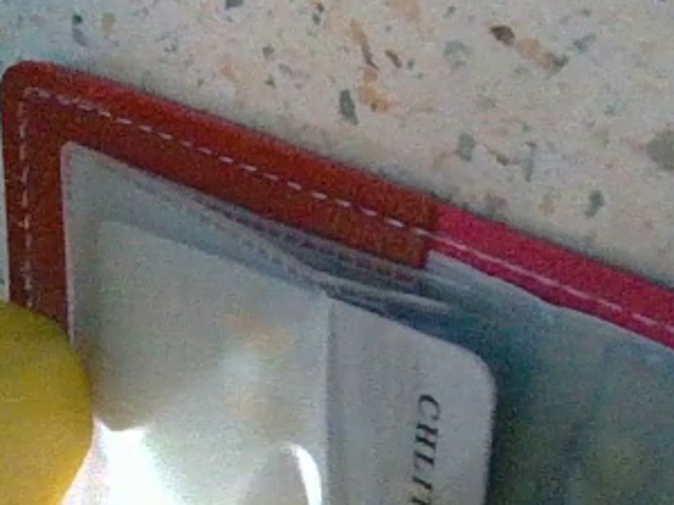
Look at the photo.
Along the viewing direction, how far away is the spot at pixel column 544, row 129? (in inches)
3.0 inches
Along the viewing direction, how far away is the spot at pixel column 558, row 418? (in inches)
3.0 inches
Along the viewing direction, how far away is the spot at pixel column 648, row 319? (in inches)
2.8 inches
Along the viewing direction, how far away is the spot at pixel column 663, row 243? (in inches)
2.8 inches
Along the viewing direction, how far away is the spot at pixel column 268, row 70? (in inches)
3.6 inches
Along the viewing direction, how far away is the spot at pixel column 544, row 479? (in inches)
3.1 inches
